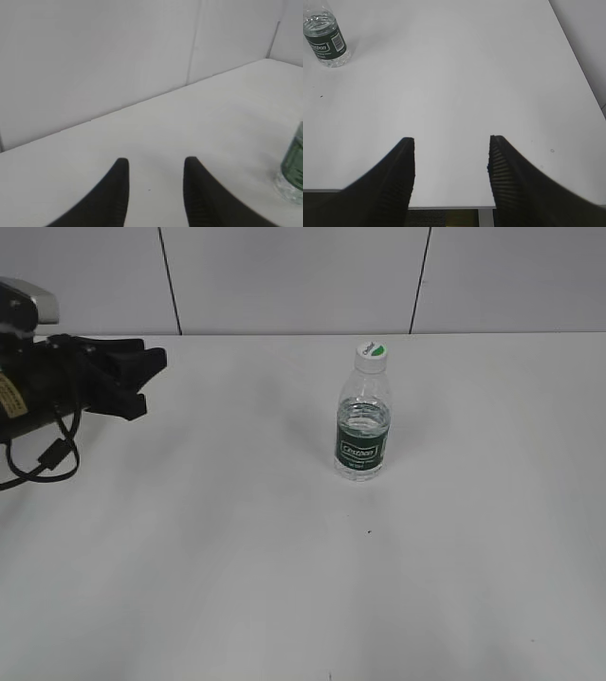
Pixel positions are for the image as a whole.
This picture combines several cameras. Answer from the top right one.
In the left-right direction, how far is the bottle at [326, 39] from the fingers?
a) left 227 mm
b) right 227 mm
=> a) left 227 mm
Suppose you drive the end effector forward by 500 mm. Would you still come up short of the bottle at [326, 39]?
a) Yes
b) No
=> b) No
